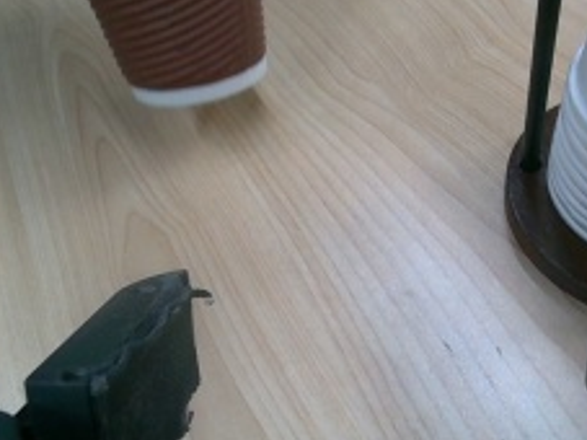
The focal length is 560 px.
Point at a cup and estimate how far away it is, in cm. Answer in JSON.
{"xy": [177, 9], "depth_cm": 20.4}
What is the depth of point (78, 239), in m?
0.247
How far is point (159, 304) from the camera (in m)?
0.085
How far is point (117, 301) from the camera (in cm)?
8.6
